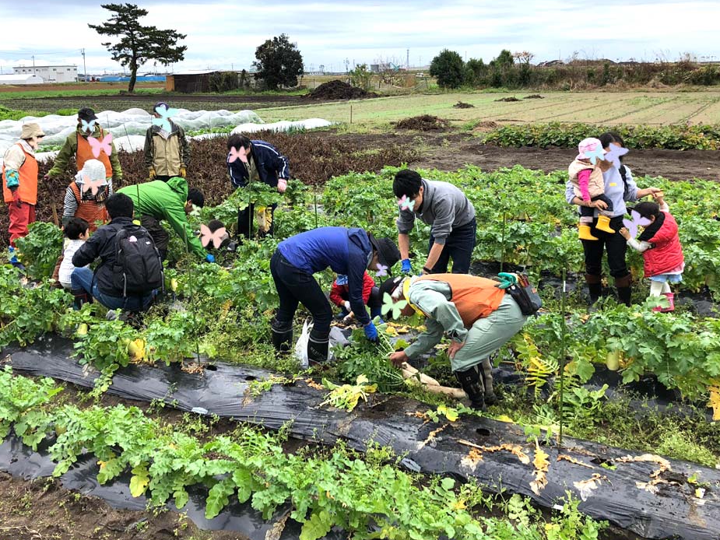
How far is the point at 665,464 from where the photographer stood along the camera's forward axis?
3.41 m

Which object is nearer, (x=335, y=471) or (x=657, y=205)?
(x=335, y=471)

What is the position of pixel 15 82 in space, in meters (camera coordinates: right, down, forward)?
(-44.45, -24.26, 76.93)

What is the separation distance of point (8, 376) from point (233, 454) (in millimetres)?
2041

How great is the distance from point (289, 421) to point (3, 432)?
1.87m

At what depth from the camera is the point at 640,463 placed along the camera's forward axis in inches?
135

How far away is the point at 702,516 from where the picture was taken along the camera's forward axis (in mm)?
3047

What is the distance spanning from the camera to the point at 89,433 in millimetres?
3453

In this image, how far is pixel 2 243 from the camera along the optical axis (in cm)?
839

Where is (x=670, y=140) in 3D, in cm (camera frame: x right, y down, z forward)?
(831, -348, 1722)

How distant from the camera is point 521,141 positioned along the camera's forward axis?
1887cm

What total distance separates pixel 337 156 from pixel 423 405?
40.8 ft

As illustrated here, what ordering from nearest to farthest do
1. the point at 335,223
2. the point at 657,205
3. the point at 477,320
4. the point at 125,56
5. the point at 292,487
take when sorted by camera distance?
1. the point at 292,487
2. the point at 477,320
3. the point at 657,205
4. the point at 335,223
5. the point at 125,56

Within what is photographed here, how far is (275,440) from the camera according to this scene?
3.63m

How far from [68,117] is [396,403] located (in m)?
18.8

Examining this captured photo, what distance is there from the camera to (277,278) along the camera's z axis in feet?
14.8

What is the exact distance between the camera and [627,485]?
3.25m

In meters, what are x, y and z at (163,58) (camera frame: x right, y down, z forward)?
(-15.64, -16.79, 48.18)

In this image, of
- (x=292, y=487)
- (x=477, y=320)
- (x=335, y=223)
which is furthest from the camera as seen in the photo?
(x=335, y=223)

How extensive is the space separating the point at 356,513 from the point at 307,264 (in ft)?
6.09

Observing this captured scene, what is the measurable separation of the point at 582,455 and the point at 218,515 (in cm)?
201

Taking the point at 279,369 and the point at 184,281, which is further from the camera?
the point at 184,281
